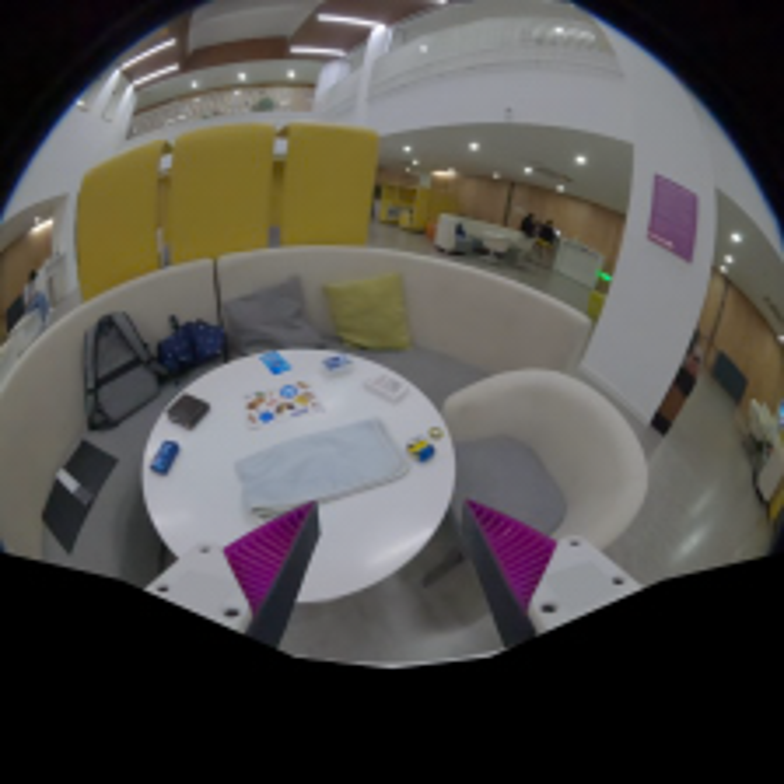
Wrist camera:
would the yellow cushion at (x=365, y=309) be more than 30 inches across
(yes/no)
no
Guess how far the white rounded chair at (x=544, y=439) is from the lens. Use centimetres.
~102.1 centimetres
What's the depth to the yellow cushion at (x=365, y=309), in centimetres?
~151.1 centimetres
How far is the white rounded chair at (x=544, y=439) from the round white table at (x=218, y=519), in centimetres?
~104.9 centimetres
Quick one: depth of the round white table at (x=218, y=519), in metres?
~0.507 metres
